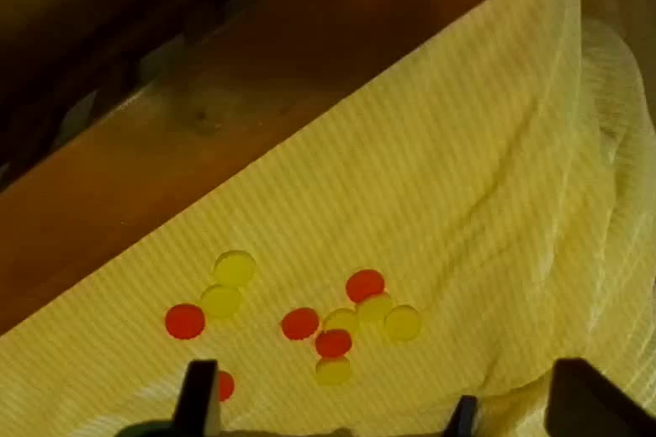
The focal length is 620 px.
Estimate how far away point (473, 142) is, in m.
0.446
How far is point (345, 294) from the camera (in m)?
0.506
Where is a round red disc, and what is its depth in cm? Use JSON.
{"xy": [300, 322], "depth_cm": 51.7}
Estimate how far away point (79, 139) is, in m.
0.322
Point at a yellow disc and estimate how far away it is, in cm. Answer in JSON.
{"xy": [233, 269], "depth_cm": 47.6}
